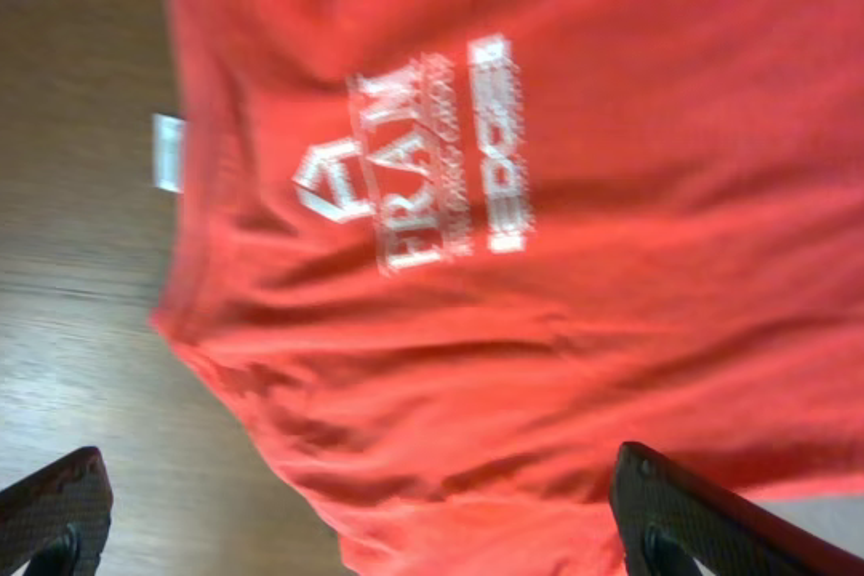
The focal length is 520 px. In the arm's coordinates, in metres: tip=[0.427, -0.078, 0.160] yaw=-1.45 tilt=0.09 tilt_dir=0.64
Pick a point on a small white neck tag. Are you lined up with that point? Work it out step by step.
Small white neck tag: pixel (172, 152)
Going straight down, the gripper lands at: (380, 232)
Error right in the image ≈ -0.097 m
Error up in the image ≈ 0.036 m
Image right, in the arm's axes = (cos(yaw), sin(yaw)) = (cos(-1.45), sin(-1.45)) = (0.121, -0.993)
Image up, in the arm's axes = (-sin(yaw), cos(yaw)) = (0.993, 0.121)
Move = error right · image right + error up · image up = -0.097 · (0.121, -0.993) + 0.036 · (0.993, 0.121) = (0.024, 0.101) m
New position = tip + move = (0.427, -0.078) + (0.024, 0.101) = (0.451, 0.023) m
Length of the move = √(0.024² + 0.101²) = 0.104 m
Lined up (within 0.02 m)? 0.104 ≥ 0.02, so no
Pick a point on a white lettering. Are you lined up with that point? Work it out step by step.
White lettering: pixel (421, 160)
Going straight down, the gripper lands at: (380, 232)
Error right in the image ≈ 0.018 m
Error up in the image ≈ 0.034 m
Image right, in the arm's axes = (cos(yaw), sin(yaw)) = (cos(-1.45), sin(-1.45)) = (0.121, -0.993)
Image up, in the arm's axes = (-sin(yaw), cos(yaw)) = (0.993, 0.121)
Move = error right · image right + error up · image up = 0.018 · (0.121, -0.993) + 0.034 · (0.993, 0.121) = (0.036, -0.014) m
New position = tip + move = (0.427, -0.078) + (0.036, -0.014) = (0.463, -0.092) m
Length of the move = √(0.036² + (-0.014)²) = 0.039 m
Lined up (within 0.02 m)? 0.039 ≥ 0.02, so no
